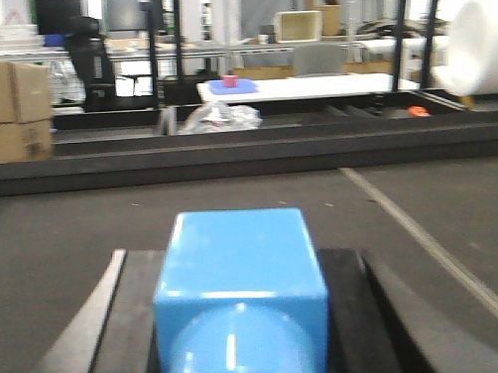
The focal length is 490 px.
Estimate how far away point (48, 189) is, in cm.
106.3
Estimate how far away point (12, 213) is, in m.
0.980
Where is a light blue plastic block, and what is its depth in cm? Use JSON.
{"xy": [240, 302], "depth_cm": 8.0}
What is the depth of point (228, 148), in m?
1.084
